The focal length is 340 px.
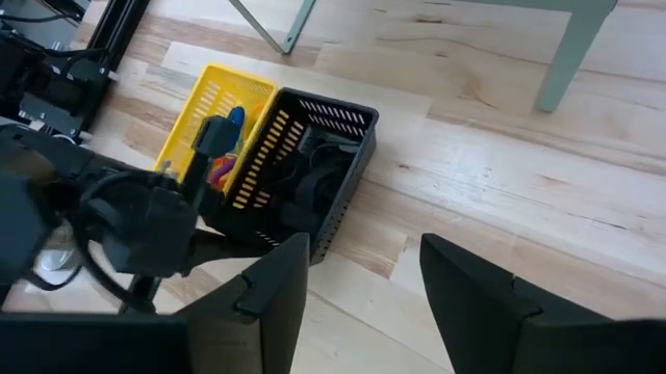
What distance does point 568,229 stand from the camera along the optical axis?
262 mm

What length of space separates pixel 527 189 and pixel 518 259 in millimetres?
58

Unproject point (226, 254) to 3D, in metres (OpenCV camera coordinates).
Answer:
(-0.091, 0.055, 0.288)

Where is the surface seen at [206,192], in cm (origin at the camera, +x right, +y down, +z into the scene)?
(-10.3, 0.3, 27.4)

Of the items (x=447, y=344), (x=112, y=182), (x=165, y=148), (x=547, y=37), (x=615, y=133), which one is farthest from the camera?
(x=165, y=148)

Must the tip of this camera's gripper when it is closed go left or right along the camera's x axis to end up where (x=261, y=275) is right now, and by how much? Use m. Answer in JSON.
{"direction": "left", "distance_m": 0.026}

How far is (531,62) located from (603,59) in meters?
0.05

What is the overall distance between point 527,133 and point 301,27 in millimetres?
287

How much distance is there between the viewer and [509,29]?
31.6cm

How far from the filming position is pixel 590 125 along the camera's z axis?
0.27 m

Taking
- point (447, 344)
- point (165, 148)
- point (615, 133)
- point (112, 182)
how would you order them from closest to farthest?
point (447, 344) → point (112, 182) → point (615, 133) → point (165, 148)

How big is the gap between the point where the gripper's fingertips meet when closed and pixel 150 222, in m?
0.15

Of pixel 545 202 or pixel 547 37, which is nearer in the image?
pixel 545 202

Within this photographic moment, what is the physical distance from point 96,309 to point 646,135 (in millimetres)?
625

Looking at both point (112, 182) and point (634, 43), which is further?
point (634, 43)

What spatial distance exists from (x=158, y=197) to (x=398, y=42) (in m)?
0.28

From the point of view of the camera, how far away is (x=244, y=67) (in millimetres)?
445

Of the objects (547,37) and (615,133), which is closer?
(615,133)

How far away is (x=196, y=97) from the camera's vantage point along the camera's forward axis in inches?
15.32

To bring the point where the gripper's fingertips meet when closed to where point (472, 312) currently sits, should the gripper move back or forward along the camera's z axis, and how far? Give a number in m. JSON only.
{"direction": "back", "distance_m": 0.035}

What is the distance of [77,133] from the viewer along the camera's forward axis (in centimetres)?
52.9

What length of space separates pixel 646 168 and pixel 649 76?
2.97 inches

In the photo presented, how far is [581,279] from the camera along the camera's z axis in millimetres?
252

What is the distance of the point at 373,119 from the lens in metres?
0.29

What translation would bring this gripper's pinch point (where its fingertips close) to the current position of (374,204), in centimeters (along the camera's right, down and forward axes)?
(2.9, -0.4, 22.1)

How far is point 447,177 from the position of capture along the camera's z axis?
308mm

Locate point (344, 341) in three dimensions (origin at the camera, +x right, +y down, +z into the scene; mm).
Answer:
(10, 141, 312)
